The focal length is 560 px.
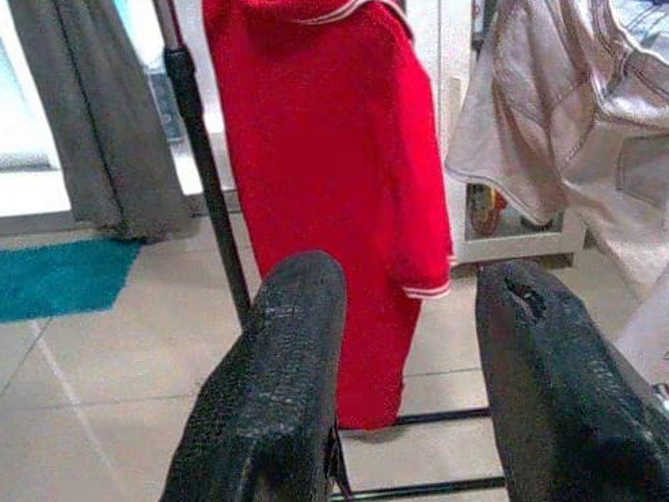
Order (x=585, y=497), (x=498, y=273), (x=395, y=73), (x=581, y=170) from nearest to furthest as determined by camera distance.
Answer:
(x=585, y=497)
(x=498, y=273)
(x=395, y=73)
(x=581, y=170)

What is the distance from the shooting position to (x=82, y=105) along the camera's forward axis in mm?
1254

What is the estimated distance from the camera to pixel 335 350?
79mm

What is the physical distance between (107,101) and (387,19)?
3.237 ft

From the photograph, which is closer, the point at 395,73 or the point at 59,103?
the point at 395,73

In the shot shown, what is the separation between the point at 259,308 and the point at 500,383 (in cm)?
4.0

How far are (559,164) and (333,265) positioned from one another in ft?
2.032

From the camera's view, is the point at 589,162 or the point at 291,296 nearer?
the point at 291,296

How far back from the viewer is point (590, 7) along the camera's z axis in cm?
51.7

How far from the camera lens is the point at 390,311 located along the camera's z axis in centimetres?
63.9

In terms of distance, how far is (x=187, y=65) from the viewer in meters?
0.569

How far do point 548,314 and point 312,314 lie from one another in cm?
3.2

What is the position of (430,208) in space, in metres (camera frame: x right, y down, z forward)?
(0.084, -0.037, 0.472)

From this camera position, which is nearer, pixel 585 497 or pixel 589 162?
pixel 585 497

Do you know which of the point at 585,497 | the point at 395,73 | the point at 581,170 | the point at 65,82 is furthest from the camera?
the point at 65,82

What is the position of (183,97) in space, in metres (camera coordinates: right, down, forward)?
(-0.156, -0.161, 0.580)

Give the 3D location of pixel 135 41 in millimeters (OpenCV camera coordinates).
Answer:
(-461, -487, 1289)

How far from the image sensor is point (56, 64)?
1194 mm

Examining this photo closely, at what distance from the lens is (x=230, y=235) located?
26.64 inches

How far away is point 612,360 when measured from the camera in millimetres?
66

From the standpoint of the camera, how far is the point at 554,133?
625 millimetres

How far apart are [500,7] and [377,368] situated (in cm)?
49.1

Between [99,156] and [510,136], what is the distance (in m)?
0.990
